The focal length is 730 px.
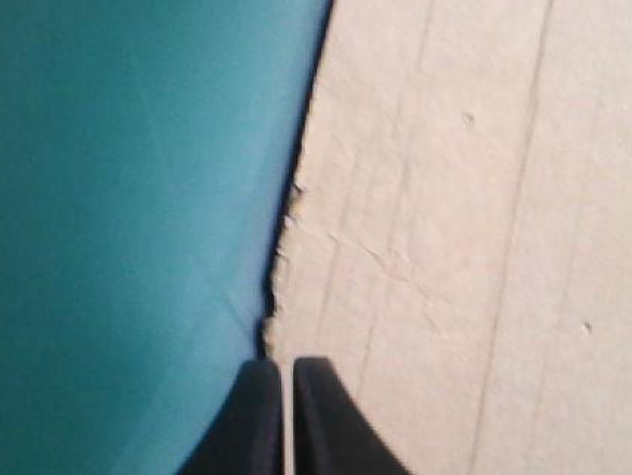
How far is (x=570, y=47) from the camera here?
13.72 inches

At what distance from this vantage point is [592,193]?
34.2 centimetres

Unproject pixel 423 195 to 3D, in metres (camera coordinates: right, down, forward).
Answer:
(0.047, -0.018, 0.318)

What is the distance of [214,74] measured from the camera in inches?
11.95

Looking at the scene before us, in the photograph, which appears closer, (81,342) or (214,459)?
(214,459)

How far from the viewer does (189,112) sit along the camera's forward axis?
29.8 cm

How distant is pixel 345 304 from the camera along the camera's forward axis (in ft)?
0.99

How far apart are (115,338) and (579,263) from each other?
0.674 feet

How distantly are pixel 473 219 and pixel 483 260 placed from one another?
0.02 meters

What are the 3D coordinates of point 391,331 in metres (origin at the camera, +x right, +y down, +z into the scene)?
(0.031, 0.039, 0.307)

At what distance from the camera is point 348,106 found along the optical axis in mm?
314

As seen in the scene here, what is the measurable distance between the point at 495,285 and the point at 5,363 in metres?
0.20

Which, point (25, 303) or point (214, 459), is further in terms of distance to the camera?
point (25, 303)

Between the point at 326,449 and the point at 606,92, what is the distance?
0.31 m

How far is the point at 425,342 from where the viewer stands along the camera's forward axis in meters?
0.31

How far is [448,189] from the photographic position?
12.66 inches

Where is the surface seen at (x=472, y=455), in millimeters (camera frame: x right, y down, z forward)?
(64, 90, 310)

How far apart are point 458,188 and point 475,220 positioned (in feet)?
0.05

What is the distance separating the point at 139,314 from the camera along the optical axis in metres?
0.28

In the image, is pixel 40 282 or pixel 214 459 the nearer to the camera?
pixel 214 459

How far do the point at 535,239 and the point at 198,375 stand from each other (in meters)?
0.16
